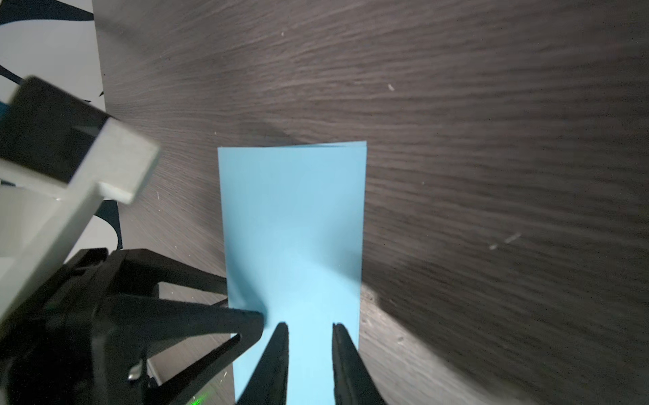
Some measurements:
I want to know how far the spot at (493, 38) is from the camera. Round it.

About 7 cm

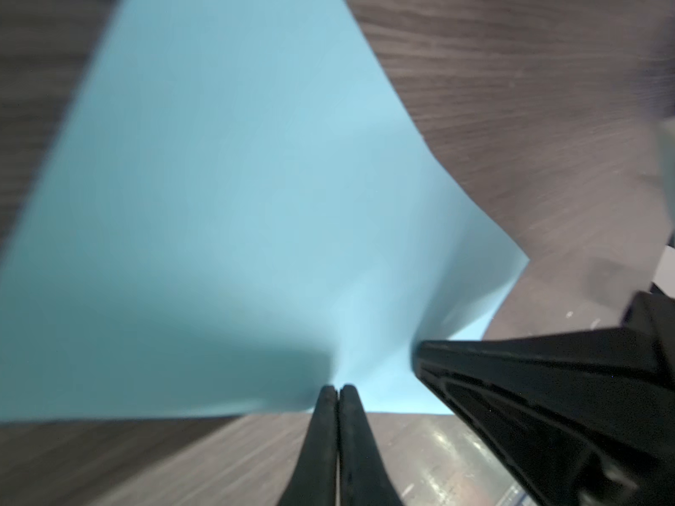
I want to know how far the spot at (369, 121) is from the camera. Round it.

About 8 cm

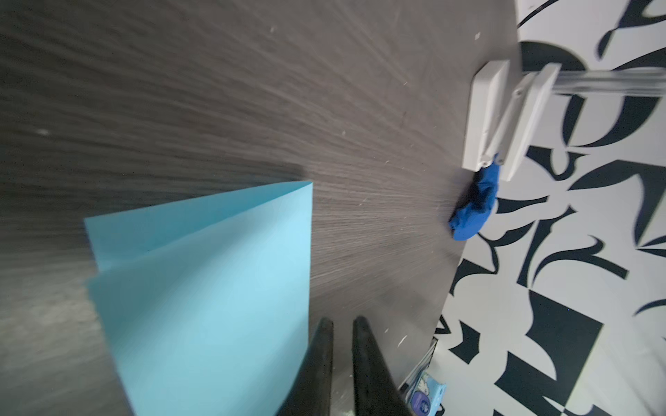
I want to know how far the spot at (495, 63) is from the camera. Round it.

About 32 cm

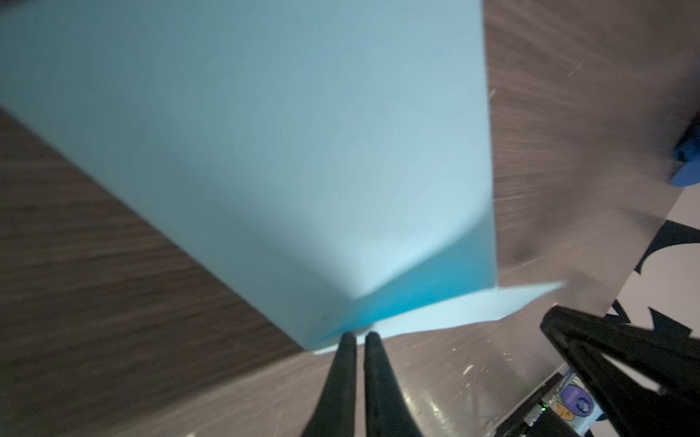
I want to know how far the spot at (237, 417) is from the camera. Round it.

About 9 cm

